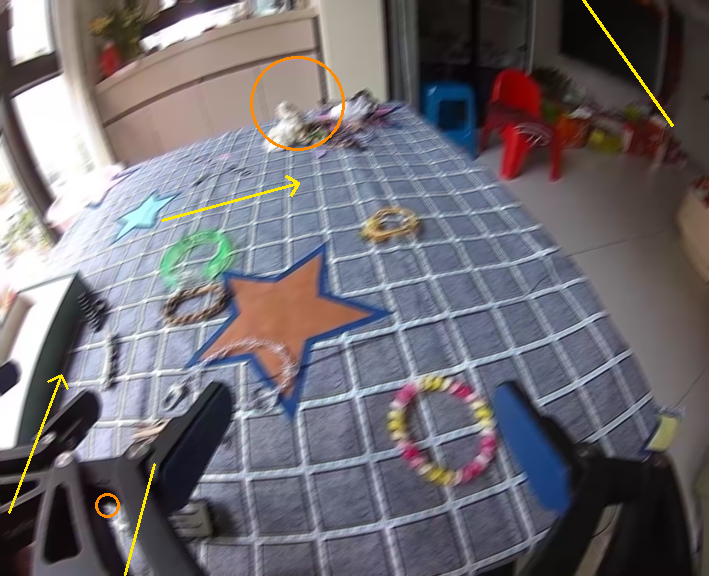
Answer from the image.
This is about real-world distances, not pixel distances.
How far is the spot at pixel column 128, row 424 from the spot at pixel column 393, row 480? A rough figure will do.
Just about 20cm.
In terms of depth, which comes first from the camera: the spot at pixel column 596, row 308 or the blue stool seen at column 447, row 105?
The spot at pixel column 596, row 308, by the look of it.
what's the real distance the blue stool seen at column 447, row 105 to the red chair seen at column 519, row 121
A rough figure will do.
Best guess: 39cm.
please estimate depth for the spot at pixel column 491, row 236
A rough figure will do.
That's 29cm.
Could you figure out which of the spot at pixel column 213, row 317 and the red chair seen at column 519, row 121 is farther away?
Probably the red chair seen at column 519, row 121.
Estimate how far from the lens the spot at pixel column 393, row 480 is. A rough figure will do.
Depth: 15cm.
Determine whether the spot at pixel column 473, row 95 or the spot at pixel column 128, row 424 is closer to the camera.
Pretty sure it's the spot at pixel column 128, row 424.
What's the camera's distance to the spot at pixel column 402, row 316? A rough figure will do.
Roughly 23cm from the viewpoint.
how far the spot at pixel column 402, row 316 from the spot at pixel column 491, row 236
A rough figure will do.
Somewhere around 14cm.
